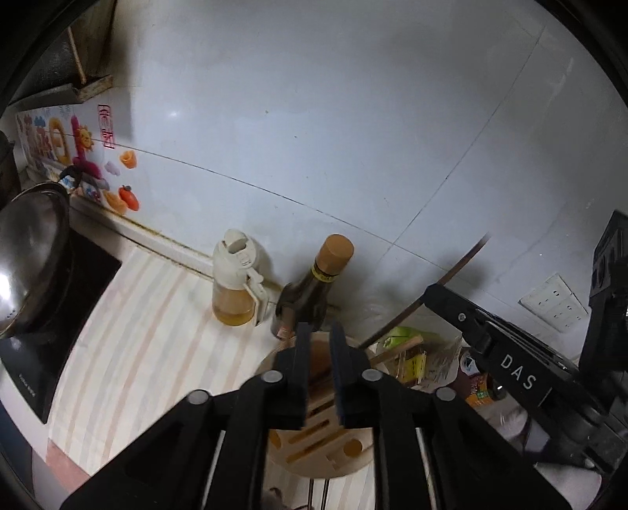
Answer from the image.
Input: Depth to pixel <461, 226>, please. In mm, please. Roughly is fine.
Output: 241 mm
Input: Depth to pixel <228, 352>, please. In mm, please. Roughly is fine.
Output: 365 mm
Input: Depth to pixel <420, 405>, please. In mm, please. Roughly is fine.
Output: 62 mm
